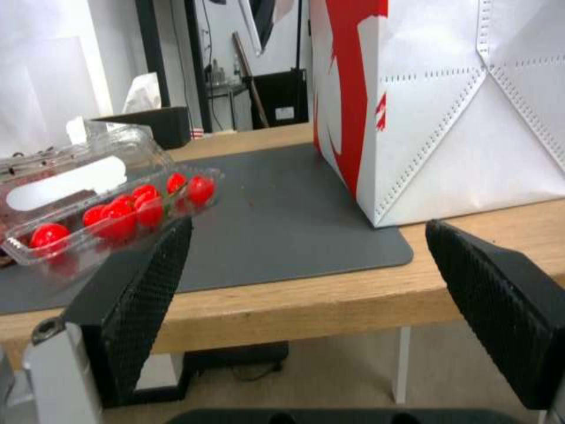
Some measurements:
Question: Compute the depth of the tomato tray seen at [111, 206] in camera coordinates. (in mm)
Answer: Its depth is about 286 mm.

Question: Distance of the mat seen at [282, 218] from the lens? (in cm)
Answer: It's roughly 29.9 cm from the lens.

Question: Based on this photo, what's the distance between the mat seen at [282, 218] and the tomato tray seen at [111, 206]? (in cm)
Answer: They're about 17.3 cm apart.

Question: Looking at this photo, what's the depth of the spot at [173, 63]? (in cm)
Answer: Its depth is about 104.4 cm.

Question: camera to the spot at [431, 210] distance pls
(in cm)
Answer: It's roughly 25.2 cm from the lens.

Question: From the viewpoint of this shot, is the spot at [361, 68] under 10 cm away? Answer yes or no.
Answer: no

